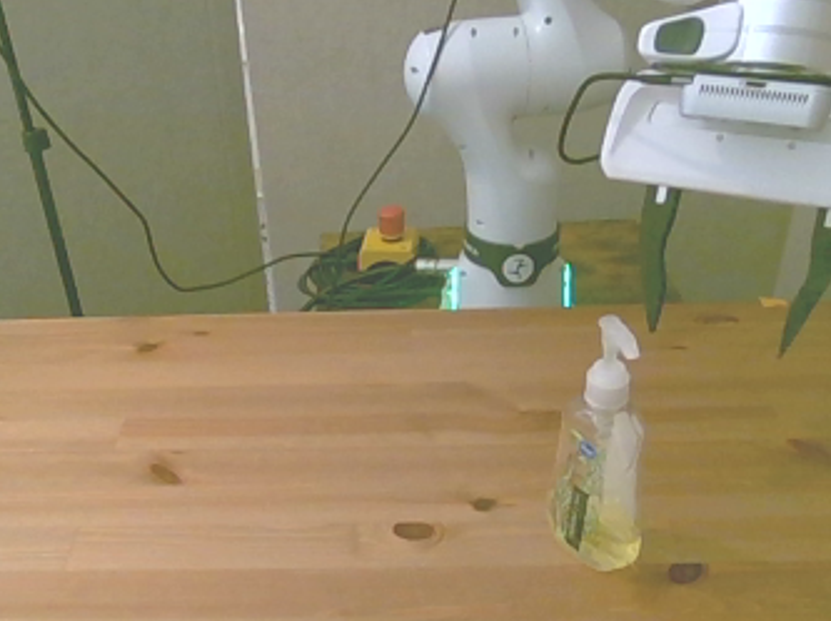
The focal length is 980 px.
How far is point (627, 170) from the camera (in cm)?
67.1
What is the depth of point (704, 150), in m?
0.645
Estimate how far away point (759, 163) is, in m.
0.629
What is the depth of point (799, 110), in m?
0.617
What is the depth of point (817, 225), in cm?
62.3
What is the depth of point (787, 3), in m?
0.589
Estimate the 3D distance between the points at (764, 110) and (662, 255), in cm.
11.1
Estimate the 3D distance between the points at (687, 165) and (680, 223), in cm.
4.1
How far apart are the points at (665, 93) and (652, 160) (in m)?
0.044
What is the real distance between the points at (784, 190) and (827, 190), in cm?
2.5
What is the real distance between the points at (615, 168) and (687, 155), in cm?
4.9
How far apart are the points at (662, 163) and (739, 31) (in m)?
0.093
